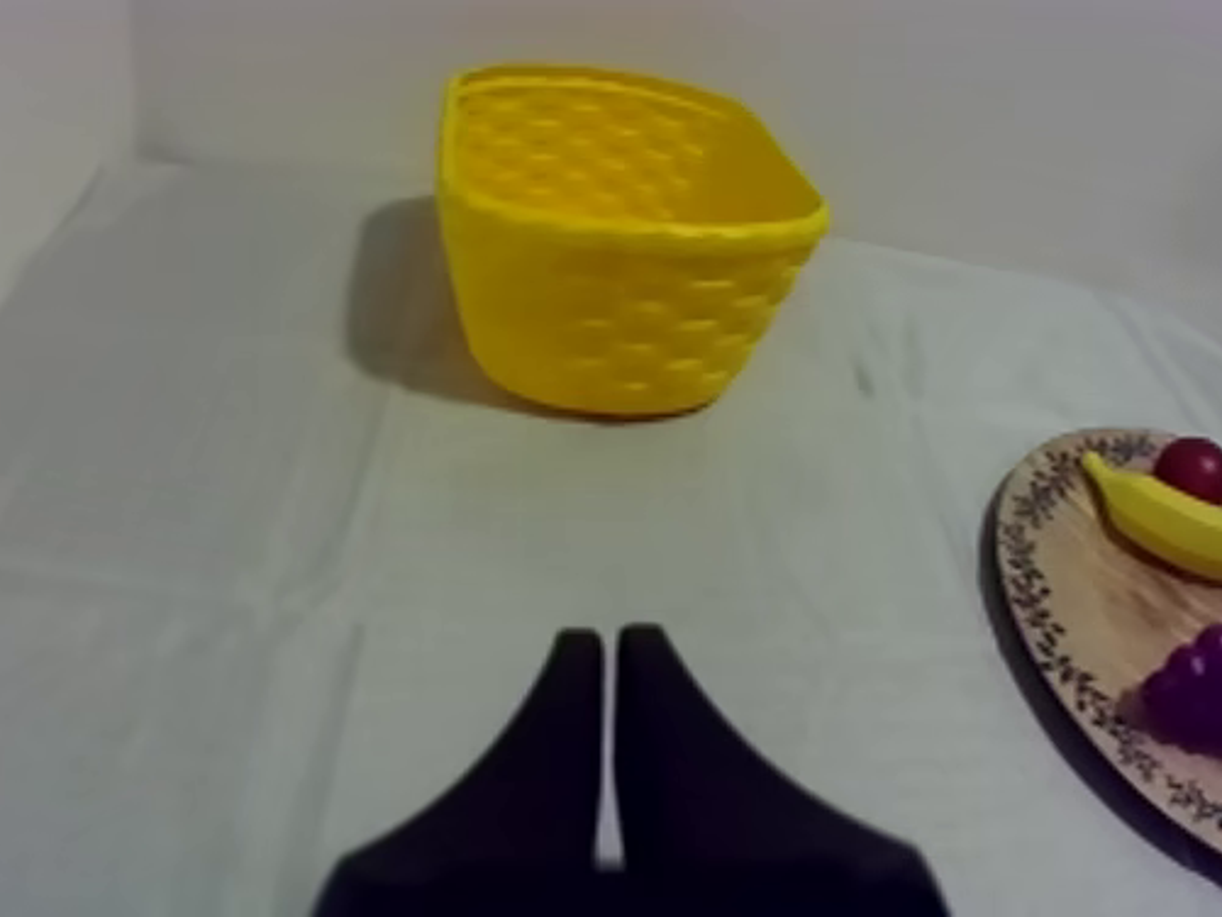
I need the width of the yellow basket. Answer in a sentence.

I'd estimate 166 millimetres.

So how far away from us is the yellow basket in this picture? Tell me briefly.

Close to 415 millimetres.

